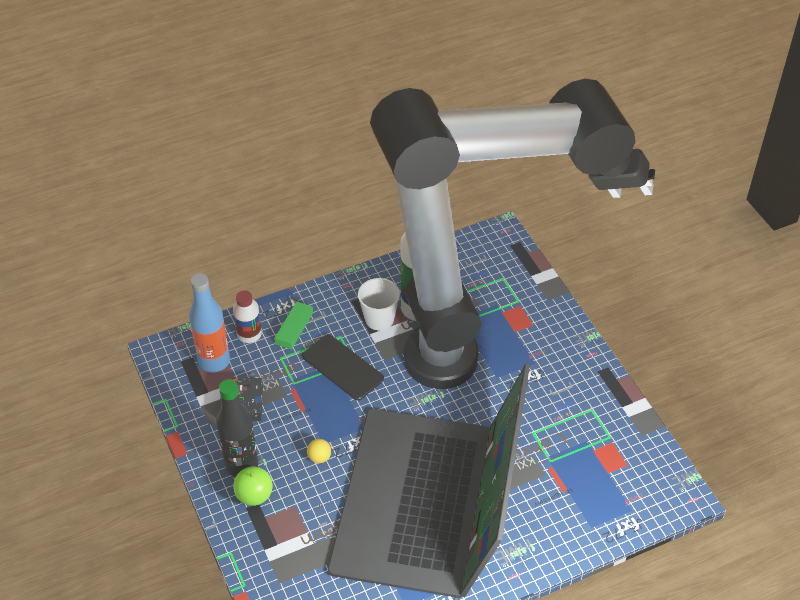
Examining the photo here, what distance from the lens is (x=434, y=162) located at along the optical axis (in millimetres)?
1988

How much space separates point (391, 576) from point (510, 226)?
837mm

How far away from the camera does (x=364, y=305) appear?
2.469 meters

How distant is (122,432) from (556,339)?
1356 millimetres

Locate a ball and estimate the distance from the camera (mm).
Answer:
[319,451], 2305 mm

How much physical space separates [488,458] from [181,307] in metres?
1.576

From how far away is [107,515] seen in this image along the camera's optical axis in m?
3.221

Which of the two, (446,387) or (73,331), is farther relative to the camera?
(73,331)

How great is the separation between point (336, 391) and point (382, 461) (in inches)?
7.21

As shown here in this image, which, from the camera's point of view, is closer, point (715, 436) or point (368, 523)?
point (368, 523)

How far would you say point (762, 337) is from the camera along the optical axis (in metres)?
3.571

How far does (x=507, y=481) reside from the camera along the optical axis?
2061mm

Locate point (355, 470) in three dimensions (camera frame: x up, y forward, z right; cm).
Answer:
(-29.9, 231.1, -7.8)

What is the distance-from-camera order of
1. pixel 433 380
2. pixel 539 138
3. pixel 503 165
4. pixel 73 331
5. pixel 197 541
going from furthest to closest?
1. pixel 503 165
2. pixel 73 331
3. pixel 197 541
4. pixel 433 380
5. pixel 539 138

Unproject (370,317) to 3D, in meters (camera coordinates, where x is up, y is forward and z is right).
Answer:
(-0.033, 2.493, -0.056)

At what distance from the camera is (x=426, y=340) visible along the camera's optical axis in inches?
91.29

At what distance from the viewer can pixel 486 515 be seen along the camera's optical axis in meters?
2.140

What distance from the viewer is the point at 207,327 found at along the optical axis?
2361 millimetres
